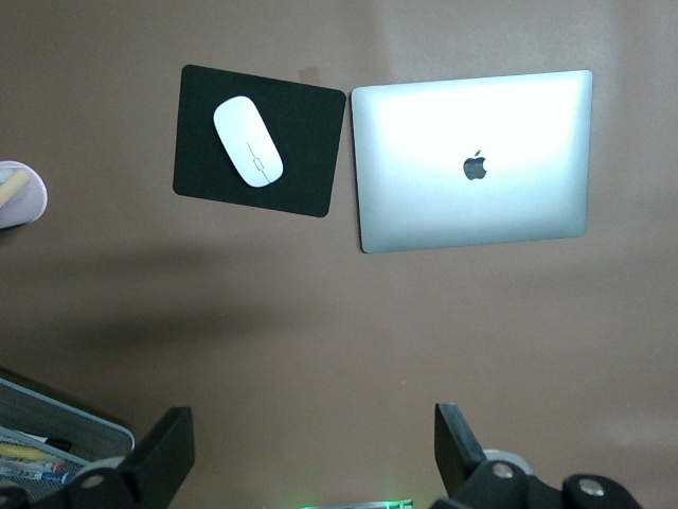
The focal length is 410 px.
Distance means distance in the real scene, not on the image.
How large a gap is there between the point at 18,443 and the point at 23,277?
8.92 inches

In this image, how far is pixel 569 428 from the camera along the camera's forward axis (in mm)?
626

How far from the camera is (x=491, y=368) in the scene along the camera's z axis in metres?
0.60

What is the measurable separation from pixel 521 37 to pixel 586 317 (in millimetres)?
389

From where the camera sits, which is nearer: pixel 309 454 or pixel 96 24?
pixel 96 24

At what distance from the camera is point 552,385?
60.9 centimetres

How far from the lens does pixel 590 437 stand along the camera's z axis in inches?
24.79

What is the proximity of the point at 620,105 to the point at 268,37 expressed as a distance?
0.45 meters

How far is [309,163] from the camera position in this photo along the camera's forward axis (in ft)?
1.74

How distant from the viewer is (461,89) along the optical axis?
1.674ft

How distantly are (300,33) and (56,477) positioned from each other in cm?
68.1

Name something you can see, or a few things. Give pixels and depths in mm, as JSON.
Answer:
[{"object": "silver-grey laptop", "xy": [471, 161], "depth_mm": 529}]

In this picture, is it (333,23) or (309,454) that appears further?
(309,454)

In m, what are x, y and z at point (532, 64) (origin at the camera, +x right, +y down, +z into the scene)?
(0.238, -0.244, 0.509)

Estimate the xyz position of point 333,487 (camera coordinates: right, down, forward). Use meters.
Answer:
(-0.014, 0.358, 0.641)

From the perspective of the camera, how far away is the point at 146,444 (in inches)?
4.75

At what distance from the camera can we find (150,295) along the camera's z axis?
1.856 ft
